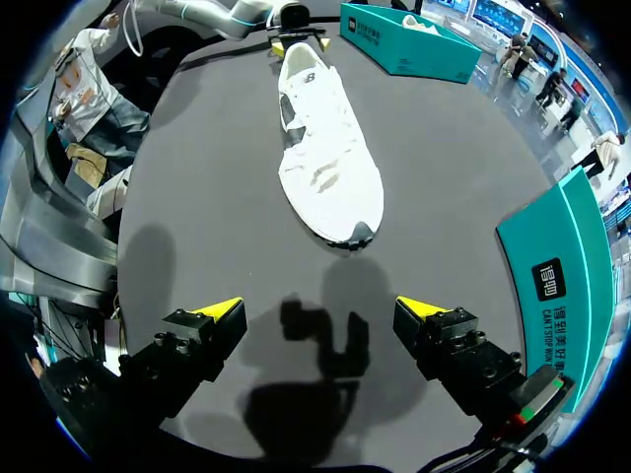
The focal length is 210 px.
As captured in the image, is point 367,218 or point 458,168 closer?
point 367,218

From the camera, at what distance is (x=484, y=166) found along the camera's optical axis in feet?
0.940

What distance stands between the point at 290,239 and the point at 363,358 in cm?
15.9

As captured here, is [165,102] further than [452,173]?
Yes

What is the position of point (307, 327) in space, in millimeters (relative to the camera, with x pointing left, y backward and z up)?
(14, -204, -107)

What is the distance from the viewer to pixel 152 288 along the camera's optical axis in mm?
214

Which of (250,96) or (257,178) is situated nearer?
(257,178)

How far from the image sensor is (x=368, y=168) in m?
0.215

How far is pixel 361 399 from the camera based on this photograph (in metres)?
0.171

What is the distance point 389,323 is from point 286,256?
0.139 metres

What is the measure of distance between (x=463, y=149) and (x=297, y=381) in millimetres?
441

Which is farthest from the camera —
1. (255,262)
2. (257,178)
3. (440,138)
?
(440,138)

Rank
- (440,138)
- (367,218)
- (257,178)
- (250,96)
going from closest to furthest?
(367,218), (257,178), (440,138), (250,96)

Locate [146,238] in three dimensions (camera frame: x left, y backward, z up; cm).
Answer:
(26.8, -24.0, -1.8)

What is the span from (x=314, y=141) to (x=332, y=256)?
0.132 m

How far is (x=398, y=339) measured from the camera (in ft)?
0.637

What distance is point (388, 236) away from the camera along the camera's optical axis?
0.790 ft

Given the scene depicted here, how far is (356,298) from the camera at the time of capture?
21.6 centimetres

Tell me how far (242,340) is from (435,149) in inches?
15.44

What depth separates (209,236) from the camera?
0.242 m

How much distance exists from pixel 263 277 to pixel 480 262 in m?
0.286

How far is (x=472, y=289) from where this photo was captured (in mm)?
212

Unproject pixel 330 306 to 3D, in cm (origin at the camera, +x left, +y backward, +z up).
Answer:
(-1.2, -21.2, -8.5)
